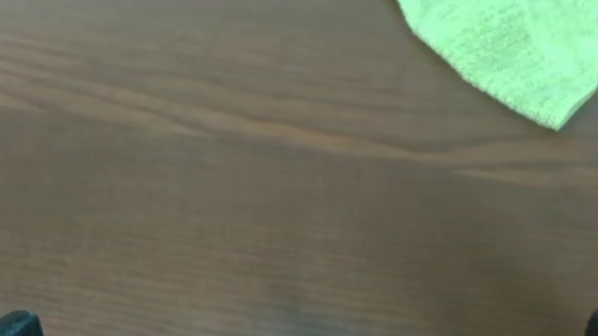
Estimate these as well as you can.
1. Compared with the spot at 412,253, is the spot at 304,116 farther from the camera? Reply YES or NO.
YES
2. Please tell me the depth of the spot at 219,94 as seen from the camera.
0.355m
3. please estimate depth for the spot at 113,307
0.250m
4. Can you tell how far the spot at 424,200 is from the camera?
0.306m
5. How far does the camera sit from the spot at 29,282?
0.256m
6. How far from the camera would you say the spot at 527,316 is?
0.261m
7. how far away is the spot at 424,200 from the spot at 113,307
0.168m
